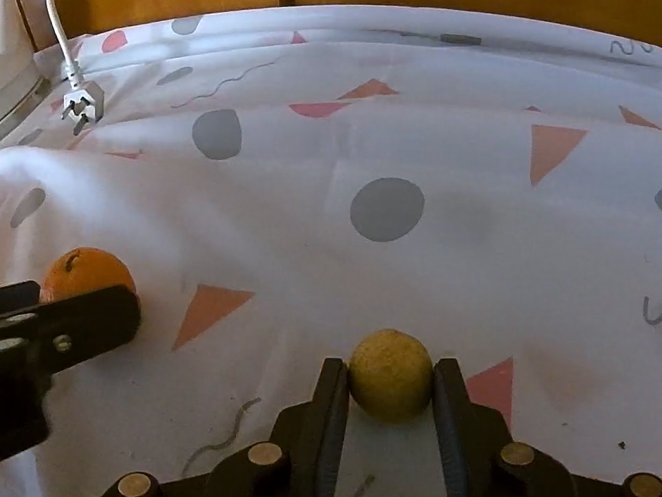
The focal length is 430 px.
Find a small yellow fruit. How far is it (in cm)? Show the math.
Position in the image: (390, 384)
Opposite edges: (390, 328), (390, 424)
Size in pixels = 424 − 328 = 96 px
True size ≈ 2.7 cm
Distance from the camera = focal length × true size ÷ size in pixels = 430 × 2.7 ÷ 96 = 12.1 cm
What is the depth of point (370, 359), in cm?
11.4
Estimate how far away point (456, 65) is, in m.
0.25
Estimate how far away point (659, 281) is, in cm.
14.7
